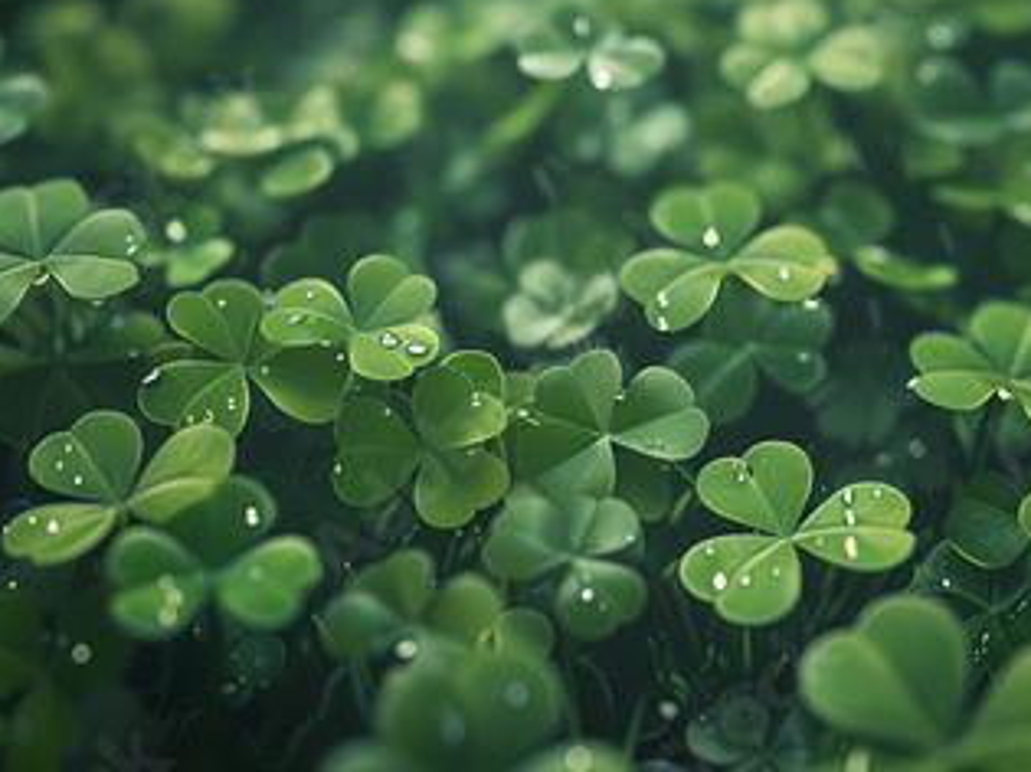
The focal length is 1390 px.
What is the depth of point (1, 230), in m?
0.16
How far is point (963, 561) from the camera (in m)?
0.15
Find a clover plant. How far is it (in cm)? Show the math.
Location: (783, 531)
Edge pixels: (682, 557), (908, 505)
Size in the image = √((908 − 682)² + (557 − 505)²) = 232 px
Real size ≈ 2.3 cm
Depth = focal length × real size / size in the image = 1390 × 2.3 / 232 = 13.8 cm
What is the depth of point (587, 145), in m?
0.19
